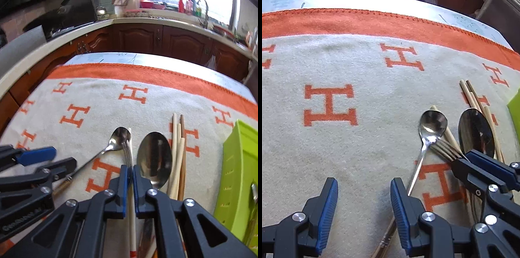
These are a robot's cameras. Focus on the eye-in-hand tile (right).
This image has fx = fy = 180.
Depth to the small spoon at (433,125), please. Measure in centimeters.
17
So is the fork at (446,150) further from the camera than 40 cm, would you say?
Nope
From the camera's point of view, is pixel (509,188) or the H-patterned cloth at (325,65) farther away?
H-patterned cloth at (325,65)
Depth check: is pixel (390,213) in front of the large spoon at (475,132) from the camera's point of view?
Yep
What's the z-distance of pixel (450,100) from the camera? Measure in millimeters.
196
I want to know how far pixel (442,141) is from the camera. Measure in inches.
6
